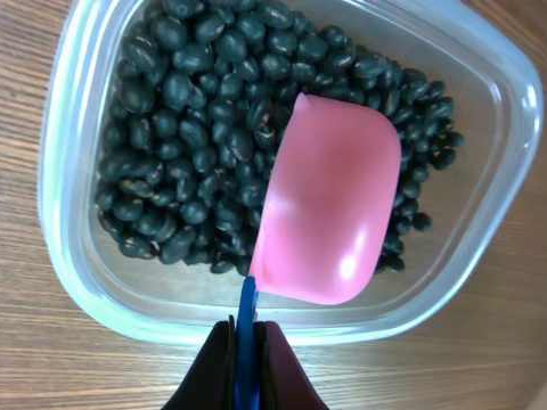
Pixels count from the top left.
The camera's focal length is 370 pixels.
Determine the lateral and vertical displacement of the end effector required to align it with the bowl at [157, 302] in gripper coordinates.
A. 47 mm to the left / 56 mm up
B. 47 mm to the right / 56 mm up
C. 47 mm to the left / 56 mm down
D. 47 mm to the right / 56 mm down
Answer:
C. 47 mm to the left / 56 mm down
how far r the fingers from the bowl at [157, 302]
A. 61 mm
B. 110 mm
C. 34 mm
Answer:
B. 110 mm
